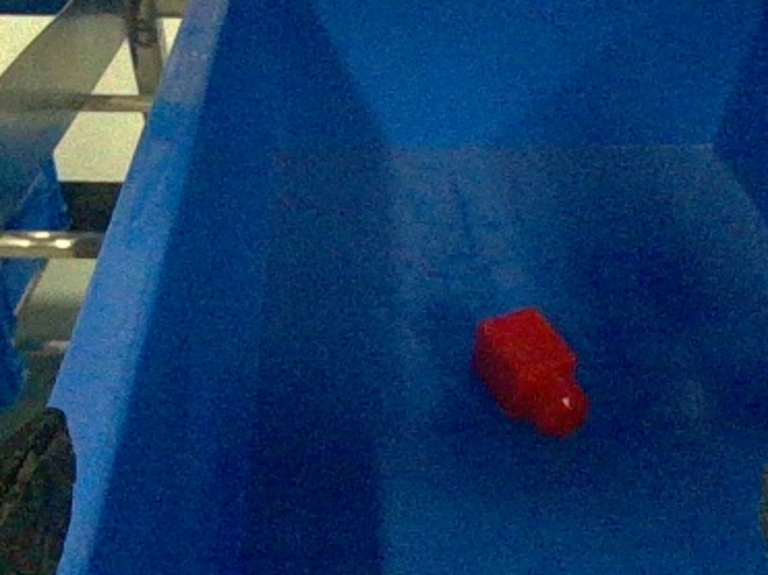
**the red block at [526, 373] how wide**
Roughly 4.3 centimeters

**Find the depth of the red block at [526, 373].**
Roughly 36.7 centimeters

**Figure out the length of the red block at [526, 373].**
Roughly 6.2 centimeters

